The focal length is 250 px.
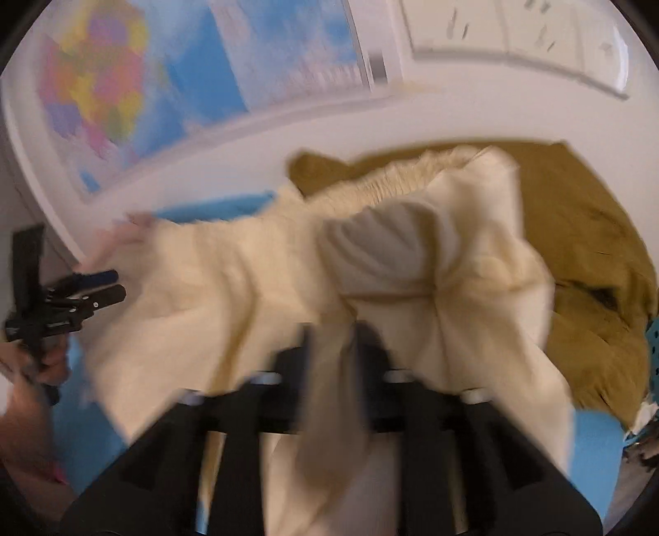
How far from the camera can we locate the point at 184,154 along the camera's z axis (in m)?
0.281

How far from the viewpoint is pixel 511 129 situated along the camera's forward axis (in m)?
0.157

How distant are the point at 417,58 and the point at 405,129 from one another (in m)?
0.069

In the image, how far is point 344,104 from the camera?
19.5 cm

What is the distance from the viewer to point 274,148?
24.9cm

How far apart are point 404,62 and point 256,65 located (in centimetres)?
13.6

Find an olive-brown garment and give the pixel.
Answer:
(584,230)

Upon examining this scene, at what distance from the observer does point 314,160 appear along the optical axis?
9.61 inches

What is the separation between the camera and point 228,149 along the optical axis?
26.2 cm

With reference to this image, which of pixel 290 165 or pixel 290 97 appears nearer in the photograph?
pixel 290 97

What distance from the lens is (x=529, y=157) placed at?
15.4 centimetres

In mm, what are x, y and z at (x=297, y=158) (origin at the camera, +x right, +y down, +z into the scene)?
(-36, -114, 252)

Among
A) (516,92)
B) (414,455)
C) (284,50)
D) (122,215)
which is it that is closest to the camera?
(414,455)

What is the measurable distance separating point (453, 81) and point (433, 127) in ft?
0.160

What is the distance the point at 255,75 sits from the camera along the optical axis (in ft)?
0.614

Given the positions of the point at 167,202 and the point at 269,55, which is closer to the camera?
the point at 269,55

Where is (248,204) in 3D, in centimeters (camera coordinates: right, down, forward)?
(-10.9, -8.2, 32.0)

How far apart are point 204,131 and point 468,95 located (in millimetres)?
282
